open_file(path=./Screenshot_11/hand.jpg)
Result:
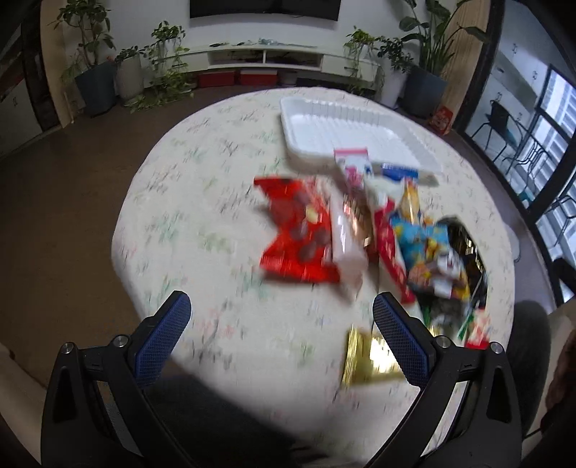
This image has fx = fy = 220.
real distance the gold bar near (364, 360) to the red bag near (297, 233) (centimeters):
11.6
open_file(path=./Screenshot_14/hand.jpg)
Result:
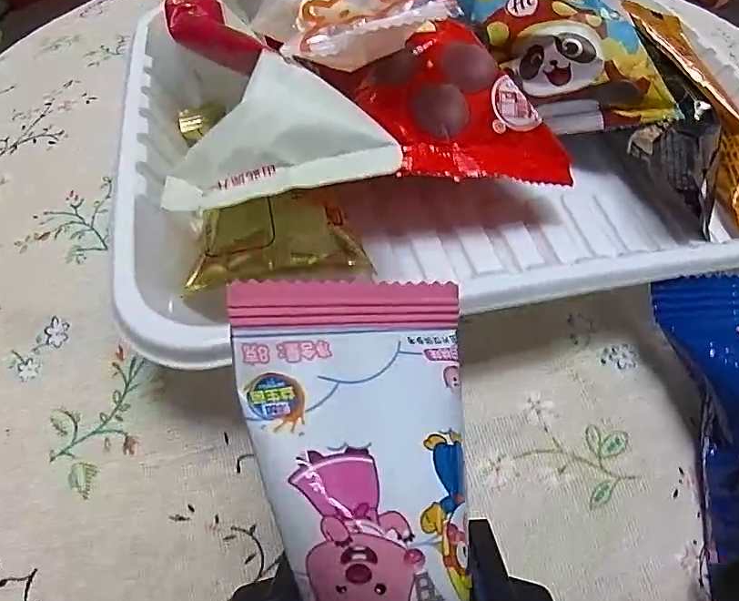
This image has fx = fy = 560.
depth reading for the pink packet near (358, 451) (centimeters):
7.9
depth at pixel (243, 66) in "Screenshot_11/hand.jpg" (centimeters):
148.2
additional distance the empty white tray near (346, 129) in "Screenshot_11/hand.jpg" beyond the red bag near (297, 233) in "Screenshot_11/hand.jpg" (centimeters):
17.8
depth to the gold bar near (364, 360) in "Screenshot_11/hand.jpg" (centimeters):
14.3
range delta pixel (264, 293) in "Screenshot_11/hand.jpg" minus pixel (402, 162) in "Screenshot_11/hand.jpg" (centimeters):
-15.2
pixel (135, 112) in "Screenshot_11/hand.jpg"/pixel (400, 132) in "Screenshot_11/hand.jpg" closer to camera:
pixel (400, 132) in "Screenshot_11/hand.jpg"
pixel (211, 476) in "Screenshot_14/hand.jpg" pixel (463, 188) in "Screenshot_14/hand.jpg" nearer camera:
pixel (211, 476) in "Screenshot_14/hand.jpg"
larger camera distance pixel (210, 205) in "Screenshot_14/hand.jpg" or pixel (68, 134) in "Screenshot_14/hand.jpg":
pixel (68, 134) in "Screenshot_14/hand.jpg"
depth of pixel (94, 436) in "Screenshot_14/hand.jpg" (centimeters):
13.5
